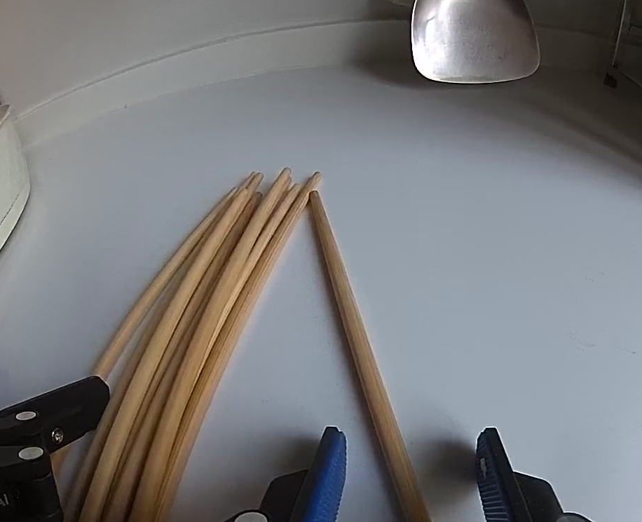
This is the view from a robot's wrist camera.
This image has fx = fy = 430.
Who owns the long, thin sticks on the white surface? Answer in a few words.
Can't tell from the photo.

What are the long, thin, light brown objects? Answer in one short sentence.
They look like chopsticks.

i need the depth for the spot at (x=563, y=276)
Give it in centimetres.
16 centimetres

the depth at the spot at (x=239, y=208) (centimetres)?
21 centimetres

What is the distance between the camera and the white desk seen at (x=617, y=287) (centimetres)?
15 centimetres

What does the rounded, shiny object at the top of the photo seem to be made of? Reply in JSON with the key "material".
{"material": "metal"}

